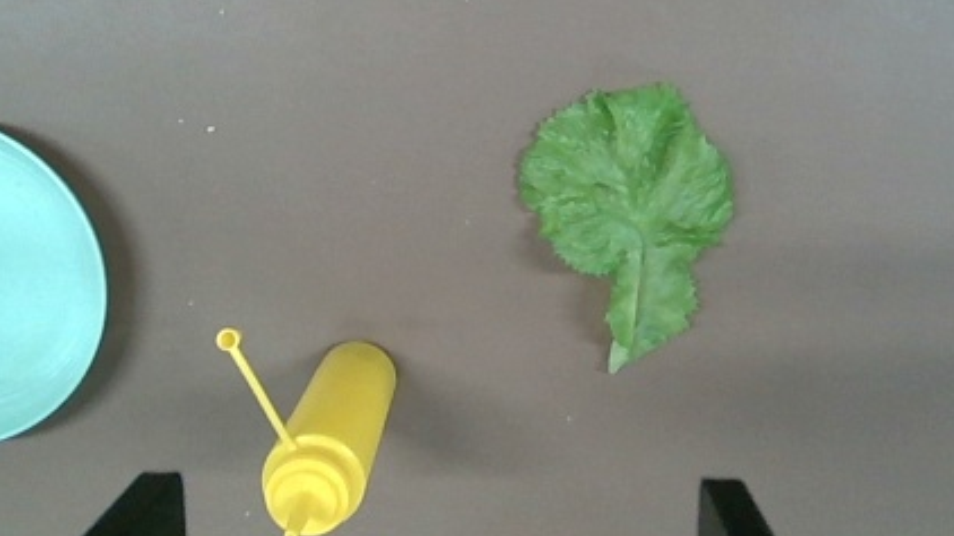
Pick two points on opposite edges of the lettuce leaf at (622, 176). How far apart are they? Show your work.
Actual size ≈ 14.3 cm
Edges: (583, 99), (691, 312)
Size in pixels = √((691 − 583)² + (312 − 99)²) = 239 px
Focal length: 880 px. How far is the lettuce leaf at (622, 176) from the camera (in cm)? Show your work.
Distance = focal length × actual size ÷ size in pixels = 880 × 14.3 ÷ 239 = 52.7 cm
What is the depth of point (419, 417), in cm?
54.0
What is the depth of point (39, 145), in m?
0.517
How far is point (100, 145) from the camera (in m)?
0.516
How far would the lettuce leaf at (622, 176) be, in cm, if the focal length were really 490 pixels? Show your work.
Distance = focal length × actual size ÷ size in pixels = 490 × 14.3 ÷ 239 = 29.3 cm
